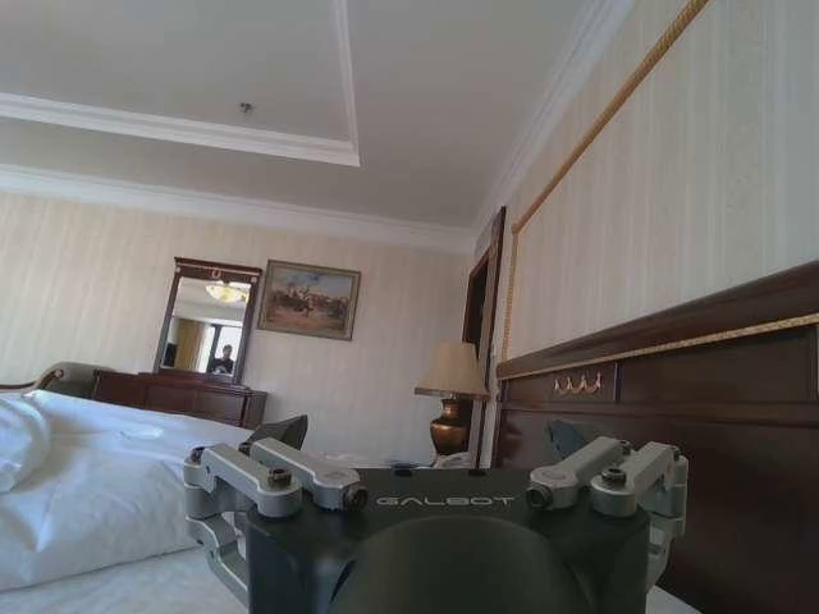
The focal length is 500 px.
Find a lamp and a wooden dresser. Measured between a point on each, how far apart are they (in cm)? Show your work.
Lamp: pixel (453, 377), depth ≈ 283.1 cm
Wooden dresser: pixel (232, 403), depth ≈ 368.0 cm
Gap across the image ≈ 157.3 cm
Depth gap = 368.0 − 283.1 = 84.9 cm
Distance = √(gap across the image² + depth gap²) = √(157.3² + 84.9²) = 178.7 cm
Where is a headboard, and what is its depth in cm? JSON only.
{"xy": [709, 376], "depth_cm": 91.2}
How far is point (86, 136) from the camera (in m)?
3.595
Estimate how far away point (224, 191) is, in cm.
428.0
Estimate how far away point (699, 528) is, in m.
0.881
